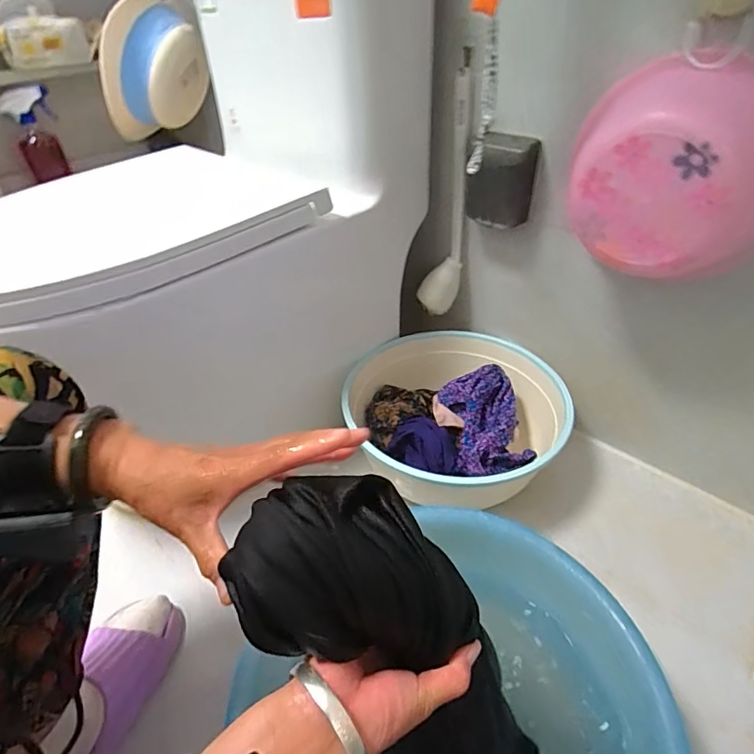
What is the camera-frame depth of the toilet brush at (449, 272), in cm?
78.4
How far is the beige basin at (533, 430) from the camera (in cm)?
81.2
